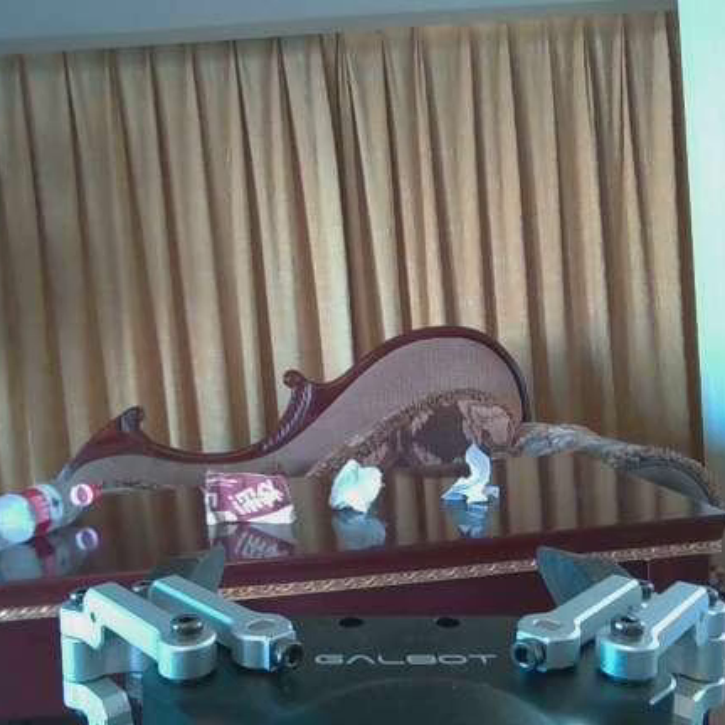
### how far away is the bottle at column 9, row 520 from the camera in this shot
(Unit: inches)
Around 31.4 inches.

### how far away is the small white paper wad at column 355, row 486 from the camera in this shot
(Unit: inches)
Around 33.1 inches.

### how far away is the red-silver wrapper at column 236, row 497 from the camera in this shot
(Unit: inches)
Around 32.3 inches.

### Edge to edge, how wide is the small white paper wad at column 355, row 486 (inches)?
Around 2.4 inches.

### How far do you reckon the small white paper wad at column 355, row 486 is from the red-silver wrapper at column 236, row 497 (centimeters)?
Around 15.0 centimeters.

